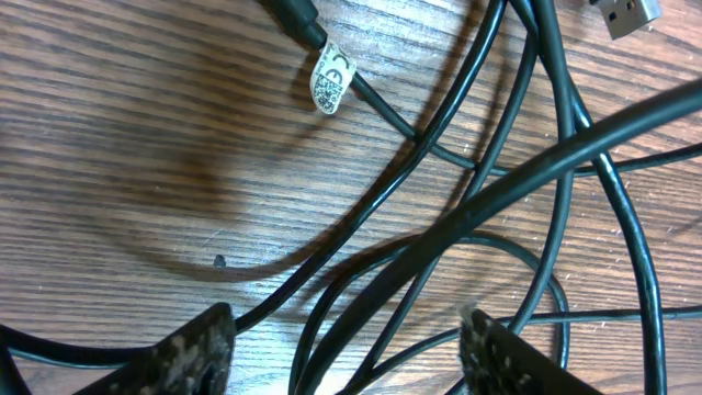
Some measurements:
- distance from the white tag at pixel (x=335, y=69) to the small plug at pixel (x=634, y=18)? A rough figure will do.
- 3 in
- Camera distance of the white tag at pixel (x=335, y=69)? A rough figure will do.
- 4 in
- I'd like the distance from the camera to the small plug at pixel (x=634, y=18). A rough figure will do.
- 4 in
